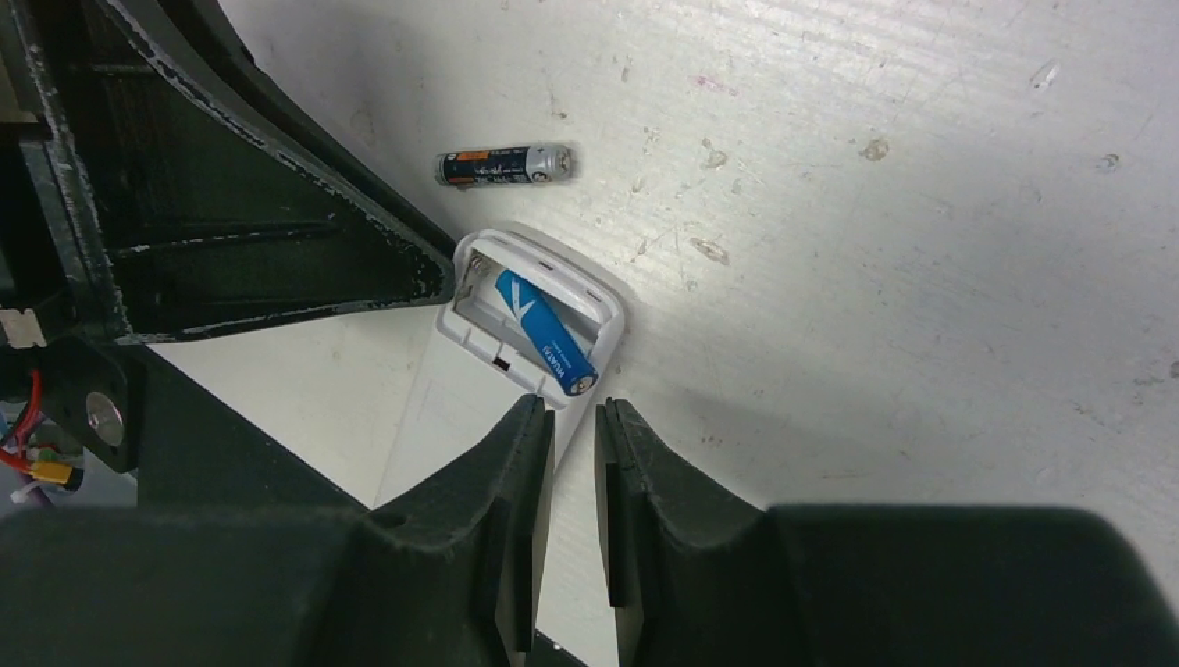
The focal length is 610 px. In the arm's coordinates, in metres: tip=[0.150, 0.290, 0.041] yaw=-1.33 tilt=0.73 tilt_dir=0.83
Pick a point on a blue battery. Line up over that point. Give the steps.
Blue battery: at (570, 367)
Where the gripper would land: (608, 378)
Gap right in the image ≈ -0.006 m
Gap up in the image ≈ 0.006 m
Image right, in the arm's axes = (cos(yaw), sin(yaw)) = (cos(-1.33), sin(-1.33)) = (0.238, -0.971)
Image up, in the arm's axes = (-sin(yaw), cos(yaw)) = (0.971, 0.238)
Move = gap right × image right + gap up × image up = -0.006 × (0.238, -0.971) + 0.006 × (0.971, 0.238) = (0.004, 0.007) m
Target = tip + move = (0.150, 0.290) + (0.004, 0.007) = (0.154, 0.297) m
Length of the move = √(0.004² + 0.007²) = 0.008 m
Lined up before the move (within 0.02 m)? 0.008 < 0.02, so yes
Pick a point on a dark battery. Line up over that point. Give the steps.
Dark battery: at (538, 163)
Where the gripper would land: (608, 378)
Gap right in the image ≈ -0.023 m
Gap up in the image ≈ 0.057 m
Image right, in the arm's axes = (cos(yaw), sin(yaw)) = (cos(-1.33), sin(-1.33)) = (0.238, -0.971)
Image up, in the arm's axes = (-sin(yaw), cos(yaw)) = (0.971, 0.238)
Move = gap right × image right + gap up × image up = -0.023 × (0.238, -0.971) + 0.057 × (0.971, 0.238) = (0.050, 0.036) m
Target = tip + move = (0.150, 0.290) + (0.050, 0.036) = (0.200, 0.326) m
Length of the move = √(0.050² + 0.036²) = 0.062 m
Lined up before the move (within 0.02 m)? 0.062 ≥ 0.02, so no
